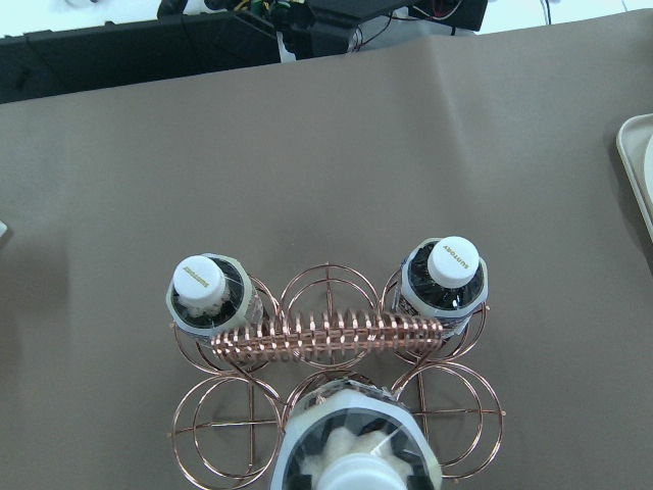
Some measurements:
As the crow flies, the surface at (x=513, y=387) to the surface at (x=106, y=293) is 45.1 cm.
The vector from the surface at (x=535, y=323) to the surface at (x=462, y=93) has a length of 29.1 cm.
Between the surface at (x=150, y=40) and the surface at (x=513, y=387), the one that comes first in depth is the surface at (x=513, y=387).
